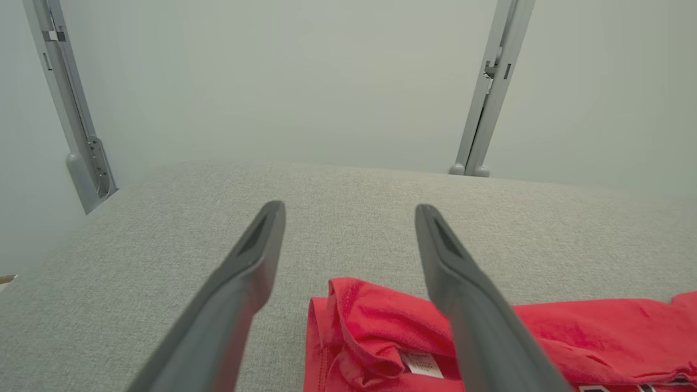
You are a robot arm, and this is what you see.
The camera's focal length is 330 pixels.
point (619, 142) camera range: 0.831 m.
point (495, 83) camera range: 0.771 m.
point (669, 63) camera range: 0.730 m.
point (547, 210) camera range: 0.430 m.
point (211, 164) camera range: 0.485 m.
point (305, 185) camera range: 0.436 m.
